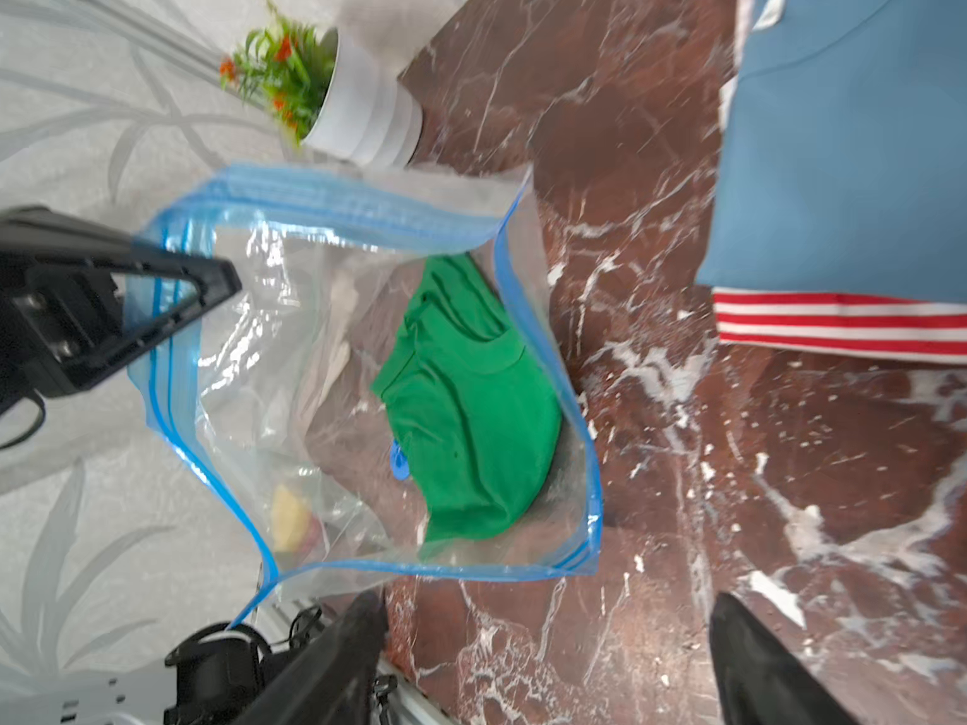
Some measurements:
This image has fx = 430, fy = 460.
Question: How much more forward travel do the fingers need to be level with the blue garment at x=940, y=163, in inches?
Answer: 4.3

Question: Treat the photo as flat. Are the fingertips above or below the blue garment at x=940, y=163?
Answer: below

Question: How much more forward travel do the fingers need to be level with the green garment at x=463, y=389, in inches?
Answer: 10.7

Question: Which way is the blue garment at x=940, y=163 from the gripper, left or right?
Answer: right

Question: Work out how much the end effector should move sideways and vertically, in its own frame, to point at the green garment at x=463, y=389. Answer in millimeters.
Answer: 72 to the left / 100 down

